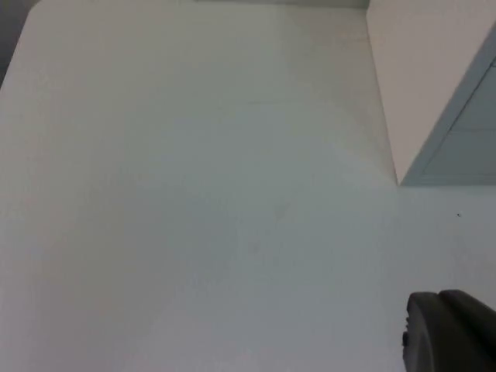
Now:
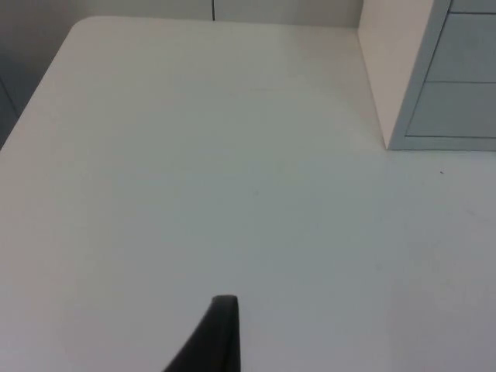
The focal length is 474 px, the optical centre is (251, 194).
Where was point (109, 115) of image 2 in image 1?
[82, 145]
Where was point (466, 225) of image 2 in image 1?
[485, 286]
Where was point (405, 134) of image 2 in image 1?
[422, 173]
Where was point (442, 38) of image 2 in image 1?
[477, 90]
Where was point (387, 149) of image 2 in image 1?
[399, 184]
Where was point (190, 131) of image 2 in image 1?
[177, 165]
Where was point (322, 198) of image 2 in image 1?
[328, 255]
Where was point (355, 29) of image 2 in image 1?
[363, 11]
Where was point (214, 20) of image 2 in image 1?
[196, 2]
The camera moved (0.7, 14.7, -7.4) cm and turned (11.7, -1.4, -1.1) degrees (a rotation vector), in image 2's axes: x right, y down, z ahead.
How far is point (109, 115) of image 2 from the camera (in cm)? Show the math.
Match in image 1: (82, 145)
Lens distortion: small
Corrected for the turn = (82, 145) rotated by (-11.7, 1.4, 1.1) degrees = (95, 239)
Parallax in y = 239 - 115 = 124 px
Pixels from centre = 239 - 194 = 45 px
Depth = (focal length * move down - pixels from centre * move ahead) / parallax = (474 * 14.7 - 45 * (-7.4)) / 124 = (6967.8 - (-333)) / 124 = 7300.8 / 124 = 58.9 cm
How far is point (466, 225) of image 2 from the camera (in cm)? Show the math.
Match in image 1: (485, 286)
Lens distortion: small
Corrected for the turn = (485, 286) rotated by (-11.7, 1.4, 1.1) degrees = (513, 399)
Parallax in y = 399 - 225 = 174 px
Pixels from centre = 399 - 194 = 205 px
Depth = (focal length * move down - pixels from centre * move ahead) / parallax = (474 * 14.7 - 205 * (-7.4)) / 174 = (6967.8 - (-1517)) / 174 = 8484.8 / 174 = 48.8 cm
